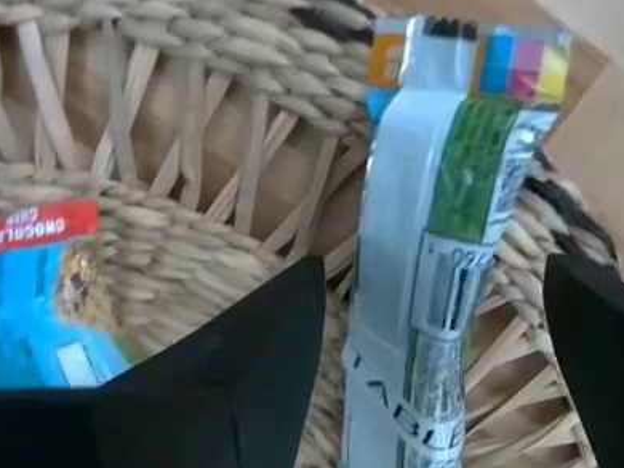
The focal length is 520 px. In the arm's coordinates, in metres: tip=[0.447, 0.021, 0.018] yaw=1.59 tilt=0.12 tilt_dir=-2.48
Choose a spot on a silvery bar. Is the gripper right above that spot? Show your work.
Silvery bar: at (436, 242)
Where the gripper would land: (434, 273)
Offset right in the image ≈ 0.000 m
Offset up in the image ≈ 0.011 m
Image right, in the arm's axes = (cos(yaw), sin(yaw)) = (cos(1.59), sin(1.59)) = (-0.019, 1.000)
Image up, in the arm's axes = (-sin(yaw), cos(yaw)) = (-1.000, -0.019)
Move = offset right × image right + offset up × image up = 0.000 × (-0.019, 1.000) + 0.011 × (-1.000, -0.019) = (-0.011, 0.000) m
Target = tip + move = (0.447, 0.021) + (-0.011, 0.000) = (0.436, 0.021) m
Length of the move = √((-0.011)² + 0.000²) = 0.011 m
Lined up (within 0.02 m)? 0.011 < 0.02, so yes
